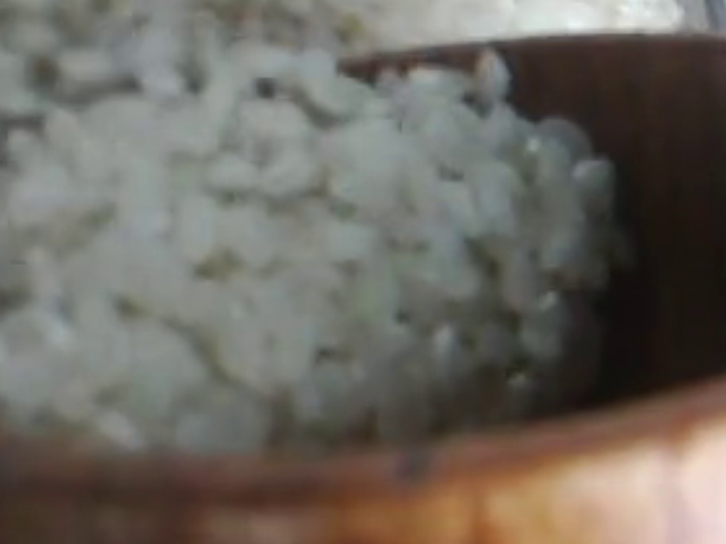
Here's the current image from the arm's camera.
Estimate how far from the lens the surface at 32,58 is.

9.9 cm.

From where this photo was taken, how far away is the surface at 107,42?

10.2 cm.

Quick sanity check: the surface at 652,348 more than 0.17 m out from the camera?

No.

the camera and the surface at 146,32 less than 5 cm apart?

No.

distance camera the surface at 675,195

11.1 cm.

